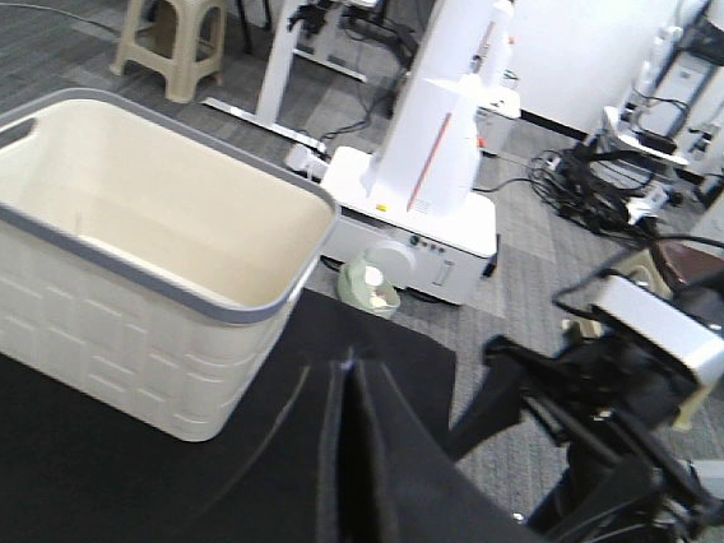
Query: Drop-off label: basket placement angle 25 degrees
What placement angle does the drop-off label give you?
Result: 25 degrees
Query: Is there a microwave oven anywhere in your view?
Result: No, I don't see one.
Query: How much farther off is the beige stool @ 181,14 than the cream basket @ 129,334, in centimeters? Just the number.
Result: 202
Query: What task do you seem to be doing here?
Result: Possibly moving an item to or from the basket; it's not clear.
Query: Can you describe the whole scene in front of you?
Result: A cream basket with a grey rim sits on a black surface to the left, with a small pale green container near the surface's far edge. Black gripper parts show at the lower right. Behind them are white equipment stands, dark cables and a beige stool on a grey carpeted floor.
